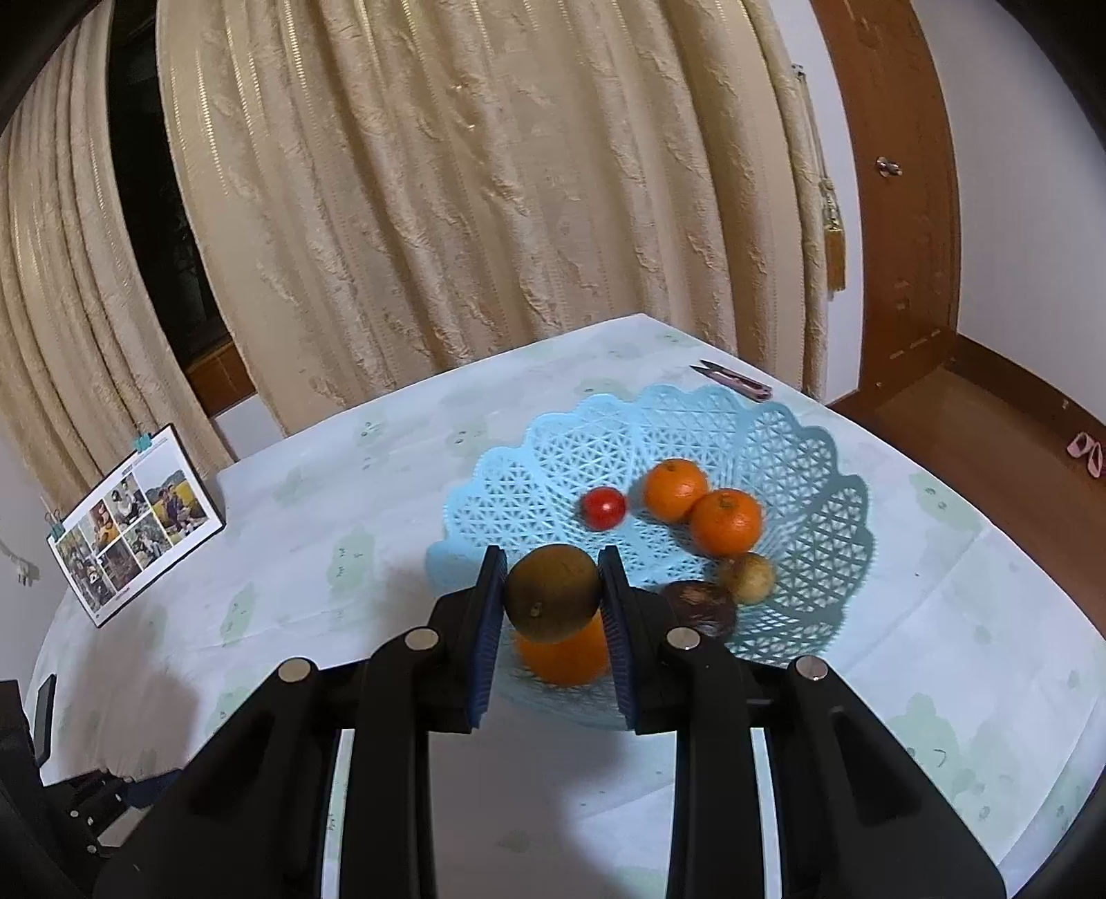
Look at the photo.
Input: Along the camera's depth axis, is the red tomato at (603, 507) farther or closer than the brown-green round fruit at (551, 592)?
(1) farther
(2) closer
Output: 1
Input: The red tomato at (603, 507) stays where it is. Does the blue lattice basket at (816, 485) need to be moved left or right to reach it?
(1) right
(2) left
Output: 2
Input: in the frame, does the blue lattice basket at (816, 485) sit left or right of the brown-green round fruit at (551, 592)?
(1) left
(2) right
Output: 2
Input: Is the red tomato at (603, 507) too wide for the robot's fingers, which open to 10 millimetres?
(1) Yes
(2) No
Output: 1
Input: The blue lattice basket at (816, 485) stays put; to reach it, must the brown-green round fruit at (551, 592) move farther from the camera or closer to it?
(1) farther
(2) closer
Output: 1
